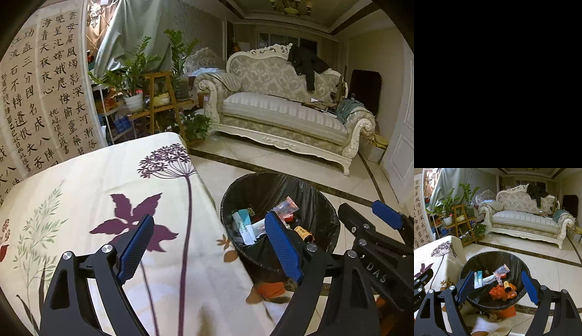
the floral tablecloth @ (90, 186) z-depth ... 0.258 m
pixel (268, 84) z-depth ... 1.626 m
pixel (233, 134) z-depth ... 1.595 m
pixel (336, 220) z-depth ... 0.256 m
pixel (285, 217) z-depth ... 0.353 m
